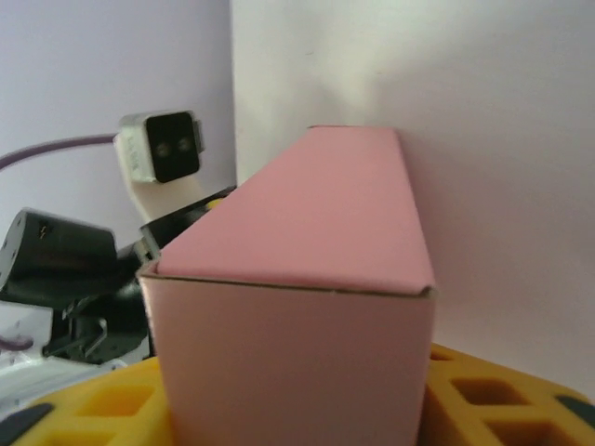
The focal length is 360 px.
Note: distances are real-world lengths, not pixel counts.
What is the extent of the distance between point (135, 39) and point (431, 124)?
1.544ft

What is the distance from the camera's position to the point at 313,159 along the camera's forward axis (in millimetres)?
111

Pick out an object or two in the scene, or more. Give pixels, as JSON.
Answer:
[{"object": "purple cable", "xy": [56, 146]}]

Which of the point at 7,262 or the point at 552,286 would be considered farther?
the point at 7,262

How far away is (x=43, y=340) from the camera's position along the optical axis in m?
0.290

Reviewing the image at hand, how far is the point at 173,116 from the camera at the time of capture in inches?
8.53

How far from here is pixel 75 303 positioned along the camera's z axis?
26.2cm

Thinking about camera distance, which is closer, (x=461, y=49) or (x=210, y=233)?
(x=210, y=233)

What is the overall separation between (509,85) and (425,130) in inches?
1.71

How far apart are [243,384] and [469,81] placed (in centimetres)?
12.5

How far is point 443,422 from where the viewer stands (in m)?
0.061

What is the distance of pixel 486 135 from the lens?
0.409 ft

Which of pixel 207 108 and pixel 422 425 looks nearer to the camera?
pixel 422 425

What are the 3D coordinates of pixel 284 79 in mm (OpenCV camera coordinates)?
(-14, -129, 326)

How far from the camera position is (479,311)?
13.8cm

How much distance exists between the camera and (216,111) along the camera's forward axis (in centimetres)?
55.1

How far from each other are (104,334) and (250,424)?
0.266 m

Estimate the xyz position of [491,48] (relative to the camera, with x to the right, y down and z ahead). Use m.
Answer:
(0.063, -0.057, 0.119)
